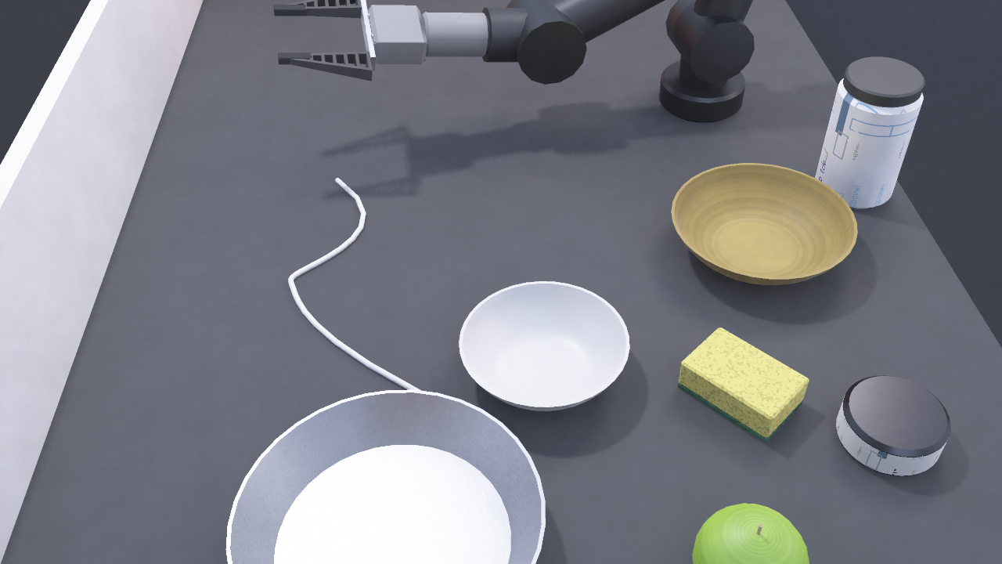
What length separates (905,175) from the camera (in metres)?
2.52

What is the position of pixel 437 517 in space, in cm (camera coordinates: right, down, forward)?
(-5.1, 18.9, 73.8)

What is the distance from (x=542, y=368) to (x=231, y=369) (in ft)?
0.96

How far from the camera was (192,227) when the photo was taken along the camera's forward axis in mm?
1018

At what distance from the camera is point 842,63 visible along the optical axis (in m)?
2.95

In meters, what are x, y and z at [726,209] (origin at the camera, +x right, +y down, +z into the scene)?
(0.244, -0.078, 0.995)

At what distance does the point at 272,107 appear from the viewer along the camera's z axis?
1.19m

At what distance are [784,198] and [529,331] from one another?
33.0 centimetres

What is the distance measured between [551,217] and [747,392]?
32.2cm

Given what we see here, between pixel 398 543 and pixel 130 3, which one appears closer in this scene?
pixel 398 543

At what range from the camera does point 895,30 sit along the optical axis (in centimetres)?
309.7

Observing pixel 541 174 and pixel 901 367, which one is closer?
pixel 901 367

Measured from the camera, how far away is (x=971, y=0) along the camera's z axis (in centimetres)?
322.9

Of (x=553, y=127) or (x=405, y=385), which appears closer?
(x=405, y=385)

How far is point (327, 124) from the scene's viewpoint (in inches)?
45.58

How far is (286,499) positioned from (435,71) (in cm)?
68.0

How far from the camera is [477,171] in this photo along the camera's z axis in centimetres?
107.5
